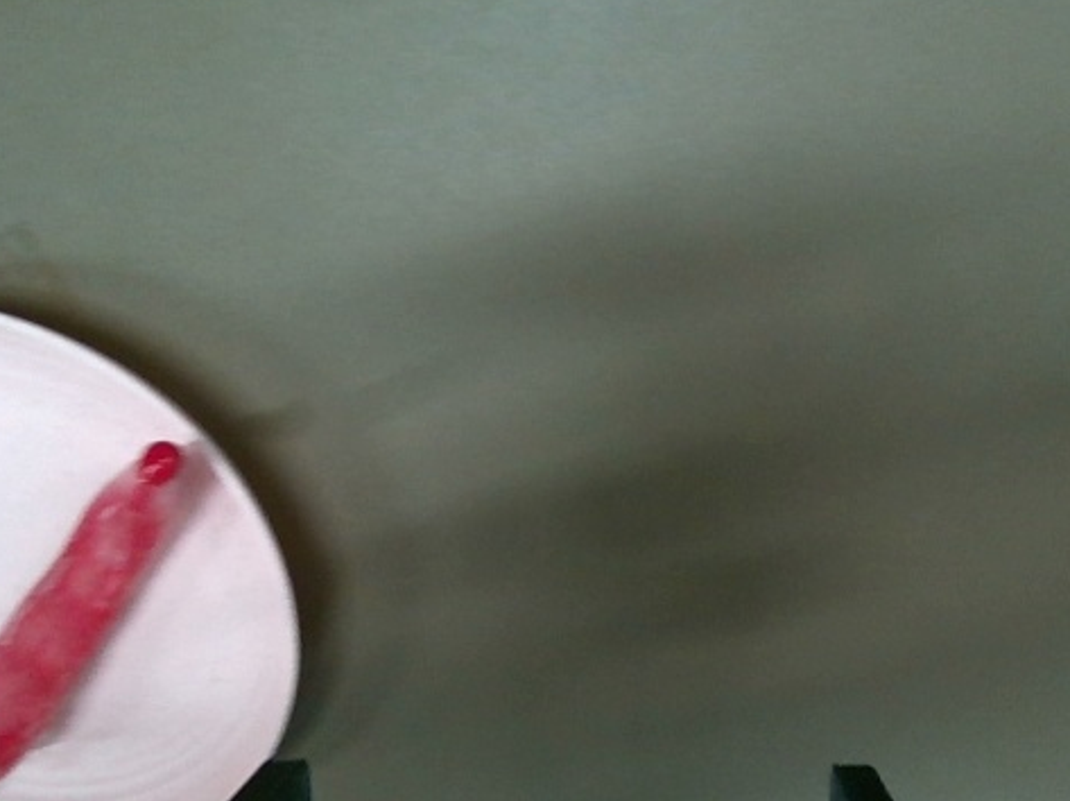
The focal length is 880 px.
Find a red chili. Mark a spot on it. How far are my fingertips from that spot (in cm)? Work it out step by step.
Where the fingertips would meet: at (574, 782), depth ≈ 16.4 cm
Red chili: at (55, 627), depth ≈ 27.1 cm
Forward = object depth - fingertip depth = 27.1 - 16.4 = 10.7 cm
Right of the fingertips ≈ -16.9 cm
Down from the fingertips ≈ -0.7 cm
Straight-line distance = sqrt(forward^2 + right^2 + down^2) = sqrt(10.7^2 + (-16.9)^2 + (-0.7)^2) = 20.0 cm
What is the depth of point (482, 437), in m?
0.279
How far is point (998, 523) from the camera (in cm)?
29.2
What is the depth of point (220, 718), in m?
0.296
